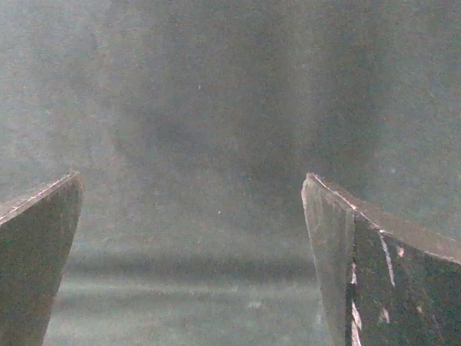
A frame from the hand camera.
**Question:** How far left or right should I steer the arm to line up with the black cloth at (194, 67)?
**Answer:** 2 millimeters to the right.

**Question:** What's the approach-axis offset to the black cloth from the fingertips?
A. 181 millimeters
B. 46 millimeters
C. 91 millimeters
D. 360 millimeters
**Answer:** B

